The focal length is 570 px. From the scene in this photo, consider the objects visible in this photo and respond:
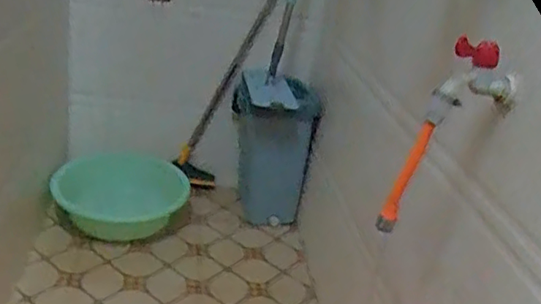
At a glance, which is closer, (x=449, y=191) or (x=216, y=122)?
(x=449, y=191)

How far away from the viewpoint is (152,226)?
1437 mm

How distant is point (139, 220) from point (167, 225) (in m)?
0.075

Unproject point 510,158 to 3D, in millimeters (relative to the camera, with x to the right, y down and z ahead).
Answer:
(278, 7, 656)

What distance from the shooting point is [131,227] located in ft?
4.670

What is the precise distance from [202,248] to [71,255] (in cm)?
31.1

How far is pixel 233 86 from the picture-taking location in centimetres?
149.4

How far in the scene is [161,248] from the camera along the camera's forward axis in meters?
1.391

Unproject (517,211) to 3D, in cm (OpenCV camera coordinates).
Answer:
(27.9, 6.7, 64.0)

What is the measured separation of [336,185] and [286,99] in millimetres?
250

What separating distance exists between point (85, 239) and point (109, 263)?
0.120 metres

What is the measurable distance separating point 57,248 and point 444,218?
3.156ft

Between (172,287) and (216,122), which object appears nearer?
(172,287)

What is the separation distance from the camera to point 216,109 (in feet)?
5.186

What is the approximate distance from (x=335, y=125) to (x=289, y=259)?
1.219 feet

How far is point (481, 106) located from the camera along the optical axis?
2.437ft

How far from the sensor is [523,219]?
632mm

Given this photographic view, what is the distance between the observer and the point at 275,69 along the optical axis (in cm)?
147.1

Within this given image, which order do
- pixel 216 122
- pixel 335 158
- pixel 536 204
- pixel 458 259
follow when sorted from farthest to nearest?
pixel 216 122, pixel 335 158, pixel 458 259, pixel 536 204

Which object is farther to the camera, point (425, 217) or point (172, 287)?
point (172, 287)

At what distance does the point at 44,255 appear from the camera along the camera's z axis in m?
1.322

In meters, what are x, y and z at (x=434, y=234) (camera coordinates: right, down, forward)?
(0.246, 0.123, 0.852)

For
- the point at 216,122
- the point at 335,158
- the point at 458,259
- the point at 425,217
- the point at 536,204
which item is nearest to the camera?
the point at 536,204
